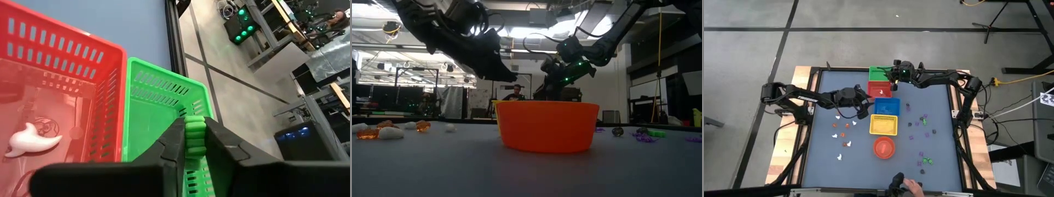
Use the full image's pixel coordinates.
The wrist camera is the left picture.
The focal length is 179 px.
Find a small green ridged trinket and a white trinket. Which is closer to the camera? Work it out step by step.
Small green ridged trinket: at (194, 136), depth ≈ 9.6 cm
White trinket: at (30, 142), depth ≈ 13.7 cm
Comparison: 9.6 < 13.7
Answer: small green ridged trinket
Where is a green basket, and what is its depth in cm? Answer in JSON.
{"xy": [158, 104], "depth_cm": 24.6}
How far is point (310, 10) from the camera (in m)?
2.727
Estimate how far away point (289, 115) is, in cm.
281.9
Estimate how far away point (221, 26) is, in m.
3.224
